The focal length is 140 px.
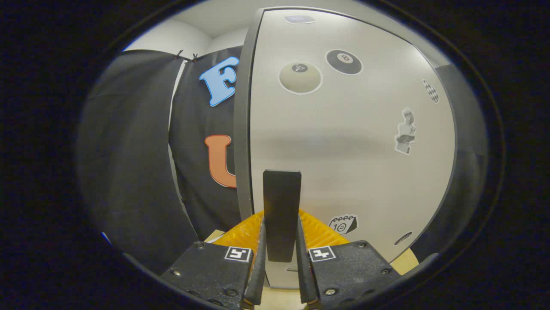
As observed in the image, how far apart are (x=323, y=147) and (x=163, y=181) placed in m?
0.945

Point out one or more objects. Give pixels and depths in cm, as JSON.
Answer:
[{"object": "shoe cabinet door", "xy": [352, 142], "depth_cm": 12.7}]

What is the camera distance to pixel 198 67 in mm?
639

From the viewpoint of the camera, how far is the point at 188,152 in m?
0.702

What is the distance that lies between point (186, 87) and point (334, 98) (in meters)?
0.994

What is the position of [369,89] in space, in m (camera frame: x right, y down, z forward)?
(0.099, -0.090, 0.112)

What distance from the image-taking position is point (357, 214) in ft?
0.461

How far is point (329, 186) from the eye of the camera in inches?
5.45

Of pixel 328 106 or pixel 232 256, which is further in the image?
pixel 328 106

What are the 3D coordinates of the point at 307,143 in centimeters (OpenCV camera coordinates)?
(2.8, -1.9, 13.4)

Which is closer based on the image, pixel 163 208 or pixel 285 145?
pixel 285 145

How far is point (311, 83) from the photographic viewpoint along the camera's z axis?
122 mm

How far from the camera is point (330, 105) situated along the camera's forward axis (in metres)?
0.124

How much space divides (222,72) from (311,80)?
807mm

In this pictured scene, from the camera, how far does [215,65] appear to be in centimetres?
62.5

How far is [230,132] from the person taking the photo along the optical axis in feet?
2.152

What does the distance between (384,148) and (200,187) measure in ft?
2.779

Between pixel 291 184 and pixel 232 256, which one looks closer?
pixel 232 256
